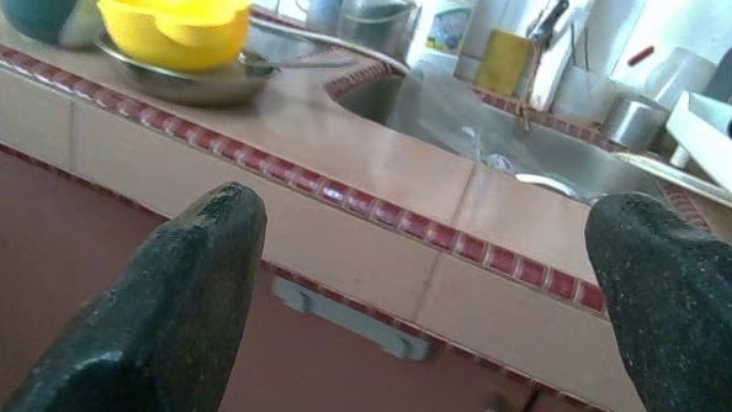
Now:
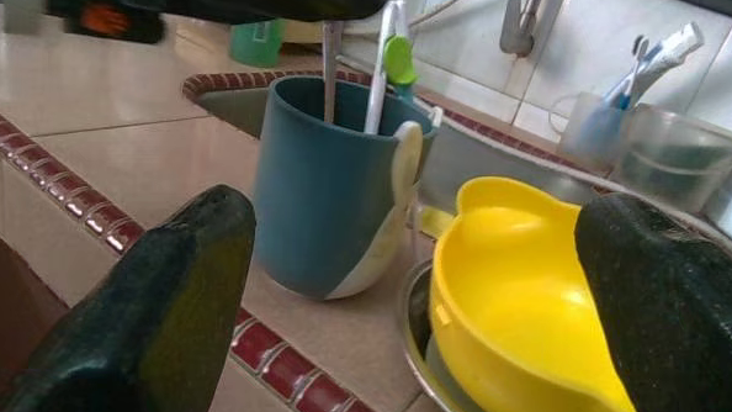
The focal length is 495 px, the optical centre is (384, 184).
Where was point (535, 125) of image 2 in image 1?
[290, 8]
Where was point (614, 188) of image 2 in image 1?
[334, 41]
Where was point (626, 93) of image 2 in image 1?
out of view
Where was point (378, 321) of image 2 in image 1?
[98, 57]
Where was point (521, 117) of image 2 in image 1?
[282, 4]
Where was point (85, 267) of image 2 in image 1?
out of view
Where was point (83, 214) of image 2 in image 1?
out of view
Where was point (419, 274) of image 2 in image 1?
hidden
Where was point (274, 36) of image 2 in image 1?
out of view
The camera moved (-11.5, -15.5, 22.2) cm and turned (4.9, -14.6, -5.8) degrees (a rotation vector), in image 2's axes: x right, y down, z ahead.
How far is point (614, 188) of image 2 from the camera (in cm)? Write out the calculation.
In image 1: (334, 41)
Lens distortion: small
Without the rotation = (334, 41) rotated by (-4.9, 14.6, 5.8) degrees = (473, 87)
Shift in x = 473 - 614 = -141 px
Pixels from centre = 473 - 384 = 89 px
Depth = (focal length * move right - pixels from centre * move ahead) / shift = (495 * (-11.5) - 89 * 22.2) / (-141) = (-5692.5 - 1975.8) / (-141) = -7668.3 / (-141) = 54.4 cm
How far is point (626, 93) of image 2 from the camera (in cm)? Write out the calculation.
In image 1: out of view, so can't triangulate
Estimated depth: about 56.1 cm
